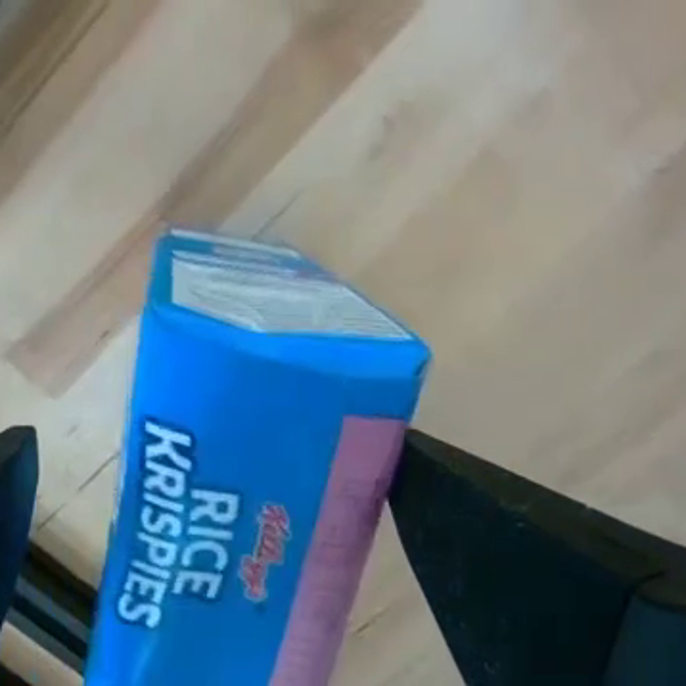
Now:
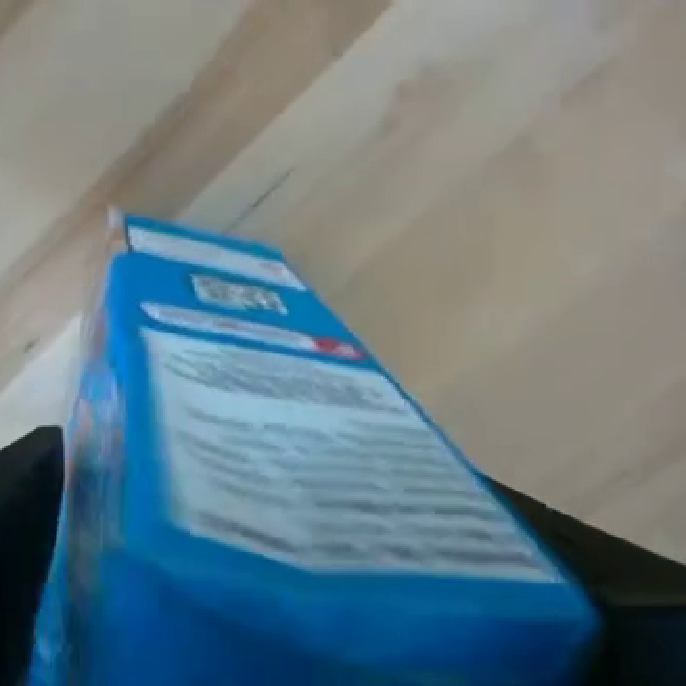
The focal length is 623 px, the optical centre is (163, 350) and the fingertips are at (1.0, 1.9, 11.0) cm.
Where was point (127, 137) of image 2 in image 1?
[178, 164]
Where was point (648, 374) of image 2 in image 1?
[622, 345]
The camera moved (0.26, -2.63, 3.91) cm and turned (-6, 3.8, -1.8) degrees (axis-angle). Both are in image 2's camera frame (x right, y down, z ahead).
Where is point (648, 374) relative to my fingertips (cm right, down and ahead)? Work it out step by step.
Match in image 1: (622, 345)
Lens distortion: small
With the camera's turn undone = (622, 345) rotated by (6, -3.8, 1.8) degrees = (564, 294)
Disparity in x = 564 − 648 = -84 px
Pixels from centre = 564 − 163 = 401 px
Depth = (focal length × move right − pixels from centre × move ahead) / disparity = (623 × 0.26 − 401 × 3.91) / (-84) = (161.98 − 1567.91) / (-84) = -1405.93 / (-84) = 16.7 cm
Right of the camera ≈ 13.2 cm
Down from the camera ≈ 0.7 cm
From the fingertips = (right, down, depth) − fingertips = (13.2, 0.7, 16.7) − (1.0, 1.9, 11.0) = (12.2, -1.2, 5.7) cm
Between the fingers? no
